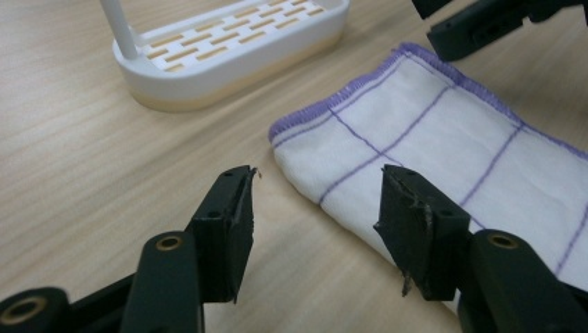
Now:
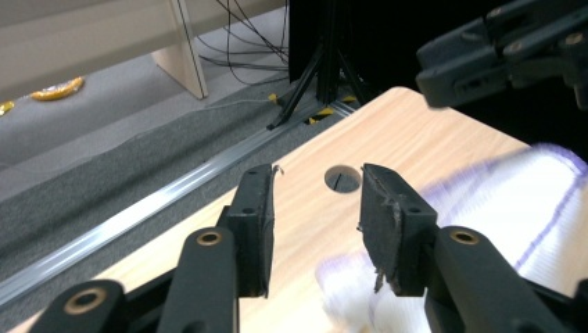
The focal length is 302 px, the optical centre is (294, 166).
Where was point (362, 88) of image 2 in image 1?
out of view
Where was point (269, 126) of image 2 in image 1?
hidden
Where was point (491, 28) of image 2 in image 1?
moved
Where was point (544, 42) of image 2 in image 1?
moved
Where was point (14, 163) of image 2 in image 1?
out of view
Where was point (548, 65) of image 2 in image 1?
moved
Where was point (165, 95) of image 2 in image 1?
out of view
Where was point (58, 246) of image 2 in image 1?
out of view
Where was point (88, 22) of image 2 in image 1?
out of view
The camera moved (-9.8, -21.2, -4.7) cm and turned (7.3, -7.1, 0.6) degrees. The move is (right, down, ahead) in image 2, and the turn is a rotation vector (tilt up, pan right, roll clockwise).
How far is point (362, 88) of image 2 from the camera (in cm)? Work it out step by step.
Same point in image 1: out of view, so can't triangulate
Depth ≈ 137.4 cm
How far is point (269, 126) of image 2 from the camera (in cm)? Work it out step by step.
Same point in image 1: hidden, so can't triangulate
Depth ≈ 141.0 cm
